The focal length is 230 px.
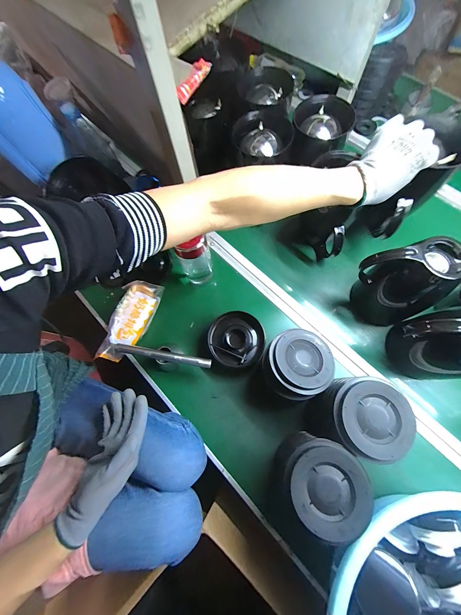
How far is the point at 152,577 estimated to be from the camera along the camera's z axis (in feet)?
1.44

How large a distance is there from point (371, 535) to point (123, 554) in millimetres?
351

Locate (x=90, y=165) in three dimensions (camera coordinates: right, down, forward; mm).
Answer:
(-292, -295, 488)

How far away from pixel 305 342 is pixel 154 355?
11.88 inches

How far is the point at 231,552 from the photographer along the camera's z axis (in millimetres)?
465

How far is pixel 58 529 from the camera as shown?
0.32 metres

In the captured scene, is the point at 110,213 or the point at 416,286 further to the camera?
the point at 416,286

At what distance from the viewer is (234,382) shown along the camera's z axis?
518 mm

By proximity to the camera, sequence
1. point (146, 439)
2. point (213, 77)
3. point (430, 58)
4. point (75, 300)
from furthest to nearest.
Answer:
1. point (430, 58)
2. point (75, 300)
3. point (213, 77)
4. point (146, 439)

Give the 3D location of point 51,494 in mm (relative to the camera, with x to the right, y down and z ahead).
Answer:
(-299, 313, 393)

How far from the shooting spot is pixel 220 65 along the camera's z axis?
0.56m

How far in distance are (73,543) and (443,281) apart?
2.210 ft

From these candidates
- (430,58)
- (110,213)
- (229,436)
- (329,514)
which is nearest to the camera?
(110,213)

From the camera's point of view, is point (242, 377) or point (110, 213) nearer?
point (110, 213)

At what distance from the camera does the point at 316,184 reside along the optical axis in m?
0.32

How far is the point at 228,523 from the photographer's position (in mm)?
503

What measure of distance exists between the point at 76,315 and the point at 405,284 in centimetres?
114.5

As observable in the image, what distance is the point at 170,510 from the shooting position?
36.2 centimetres

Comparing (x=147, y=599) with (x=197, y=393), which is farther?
(x=147, y=599)

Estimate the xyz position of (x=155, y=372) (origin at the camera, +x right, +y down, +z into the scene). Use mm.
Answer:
(-174, 150, 541)

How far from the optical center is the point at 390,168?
331 millimetres

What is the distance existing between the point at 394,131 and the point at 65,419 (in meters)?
0.72

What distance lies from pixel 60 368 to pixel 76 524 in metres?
0.27
